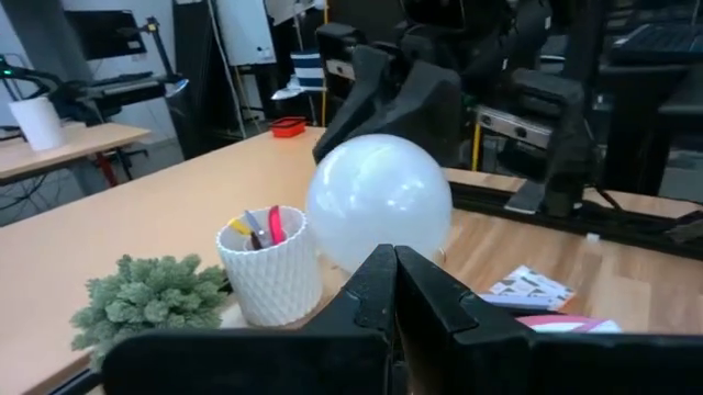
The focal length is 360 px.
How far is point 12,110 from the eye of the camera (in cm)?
180.1

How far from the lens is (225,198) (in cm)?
92.1

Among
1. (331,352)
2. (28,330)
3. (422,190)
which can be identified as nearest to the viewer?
(331,352)

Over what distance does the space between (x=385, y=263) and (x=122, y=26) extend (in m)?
3.317

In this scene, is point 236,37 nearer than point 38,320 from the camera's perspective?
No

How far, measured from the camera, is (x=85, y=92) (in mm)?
2641

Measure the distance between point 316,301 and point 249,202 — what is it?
0.444 metres

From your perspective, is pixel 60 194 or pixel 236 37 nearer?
pixel 60 194

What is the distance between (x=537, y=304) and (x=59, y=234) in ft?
3.304

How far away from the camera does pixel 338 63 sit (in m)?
0.267

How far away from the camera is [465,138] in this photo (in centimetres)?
21.9

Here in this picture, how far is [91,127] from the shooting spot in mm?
2311

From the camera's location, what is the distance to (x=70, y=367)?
45.8 cm

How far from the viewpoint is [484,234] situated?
61.1 centimetres

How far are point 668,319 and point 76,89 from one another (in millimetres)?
3489

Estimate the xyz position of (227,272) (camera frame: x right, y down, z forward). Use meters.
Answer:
(-0.162, 0.092, 0.452)

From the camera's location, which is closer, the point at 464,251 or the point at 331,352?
the point at 331,352

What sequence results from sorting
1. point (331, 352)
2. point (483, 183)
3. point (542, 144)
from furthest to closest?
point (483, 183)
point (542, 144)
point (331, 352)

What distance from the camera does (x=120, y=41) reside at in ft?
8.604

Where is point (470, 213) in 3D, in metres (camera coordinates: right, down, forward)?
(0.223, 0.024, 0.684)

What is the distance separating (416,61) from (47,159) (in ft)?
6.782

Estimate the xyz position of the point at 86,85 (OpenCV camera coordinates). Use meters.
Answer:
(-2.000, -0.864, 2.618)

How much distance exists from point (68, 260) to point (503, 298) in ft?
2.662
